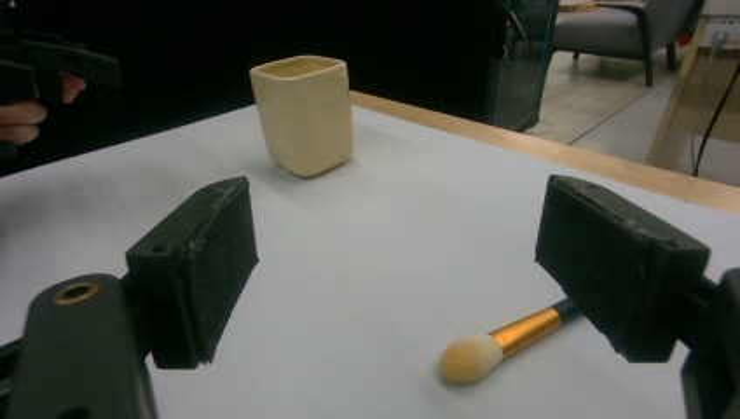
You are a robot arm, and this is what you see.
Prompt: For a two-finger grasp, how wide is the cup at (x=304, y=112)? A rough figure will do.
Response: For the cup at (x=304, y=112), the width is 0.10m.

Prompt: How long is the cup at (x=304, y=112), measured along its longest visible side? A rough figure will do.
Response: The length of the cup at (x=304, y=112) is about 0.14m.

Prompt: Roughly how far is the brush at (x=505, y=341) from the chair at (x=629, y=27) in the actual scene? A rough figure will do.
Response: The chair at (x=629, y=27) lies at a distance from the brush at (x=505, y=341) of about 3.40m.

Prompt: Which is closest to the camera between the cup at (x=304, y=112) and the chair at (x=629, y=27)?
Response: Of the cup at (x=304, y=112) and the chair at (x=629, y=27), the one in front from the camera's view is the cup.

